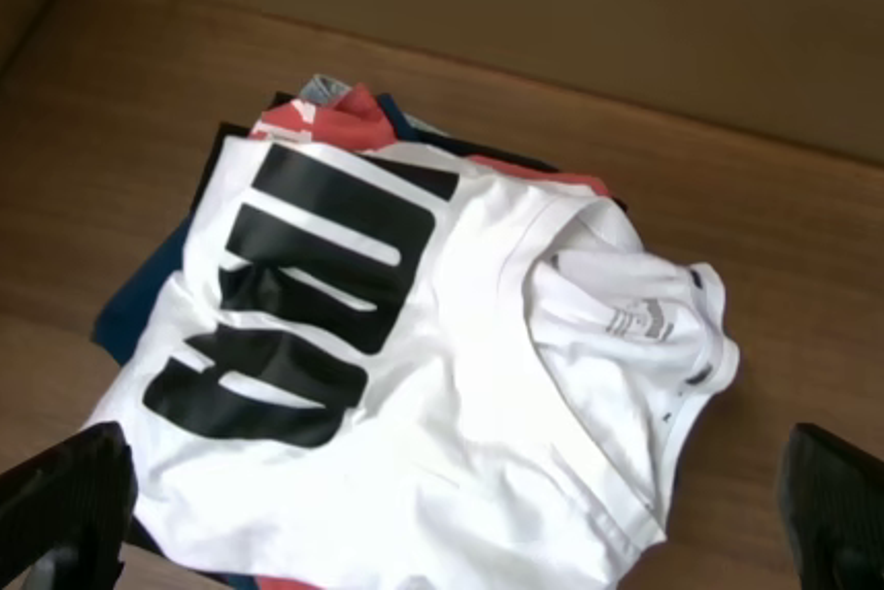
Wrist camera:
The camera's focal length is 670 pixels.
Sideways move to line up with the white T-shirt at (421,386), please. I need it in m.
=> 0.016 metres to the left.
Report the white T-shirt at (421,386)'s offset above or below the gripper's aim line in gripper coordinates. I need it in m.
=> Move the gripper 0.107 metres down.
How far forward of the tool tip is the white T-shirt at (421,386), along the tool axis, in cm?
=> Estimated 14.4 centimetres.
